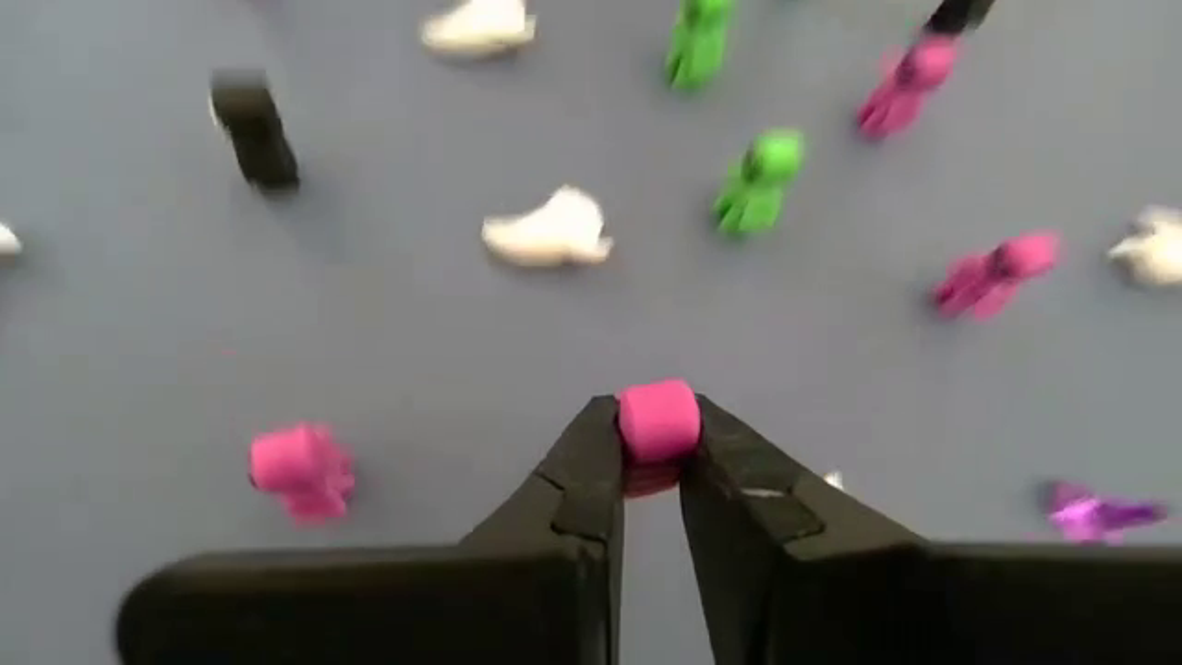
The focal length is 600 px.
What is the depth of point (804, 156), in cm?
19.2
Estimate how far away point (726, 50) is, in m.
0.202
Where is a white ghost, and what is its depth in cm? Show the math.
Location: (543, 239)
Endpoints: (503, 258), (601, 215)
Size in pixels = sqrt((601 - 503)^2 + (258 - 215)^2) = 107 px
Actual size: about 2.8 cm
Distance from the camera = focal length * actual size / size in pixels = 600 * 2.8 / 107 = 15.7 cm
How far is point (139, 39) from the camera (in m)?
0.167
